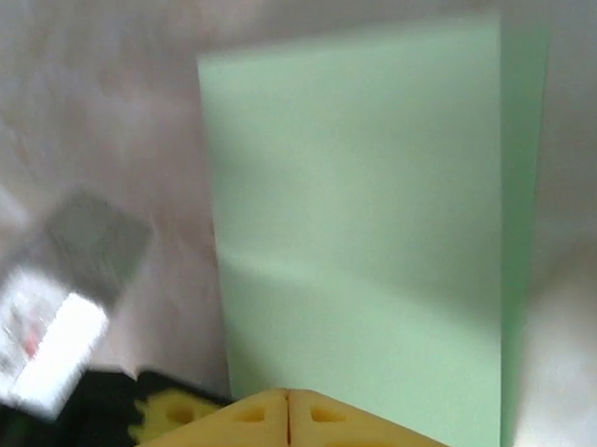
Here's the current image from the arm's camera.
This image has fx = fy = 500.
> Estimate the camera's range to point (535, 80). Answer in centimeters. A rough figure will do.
Point (535, 80) sits about 11 centimeters away.
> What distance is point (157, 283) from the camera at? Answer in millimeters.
The camera is 218 millimeters from point (157, 283).
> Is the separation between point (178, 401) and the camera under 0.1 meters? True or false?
false
